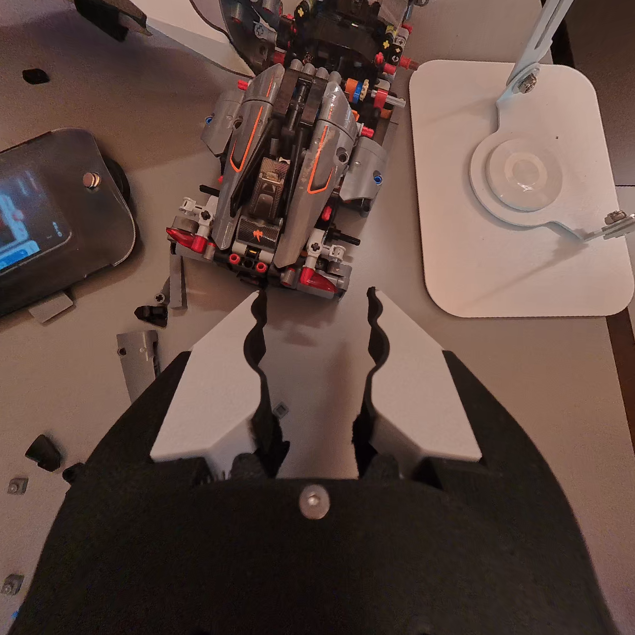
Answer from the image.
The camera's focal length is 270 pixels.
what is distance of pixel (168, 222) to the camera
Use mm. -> 200 mm
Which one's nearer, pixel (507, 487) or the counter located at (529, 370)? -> Pixel (507, 487)
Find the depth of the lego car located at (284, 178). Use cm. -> 14.8 cm
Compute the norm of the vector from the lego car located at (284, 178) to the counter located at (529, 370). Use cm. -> 21.7 cm
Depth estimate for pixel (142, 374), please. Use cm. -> 17.2 cm
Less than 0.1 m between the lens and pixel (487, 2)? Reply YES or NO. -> NO
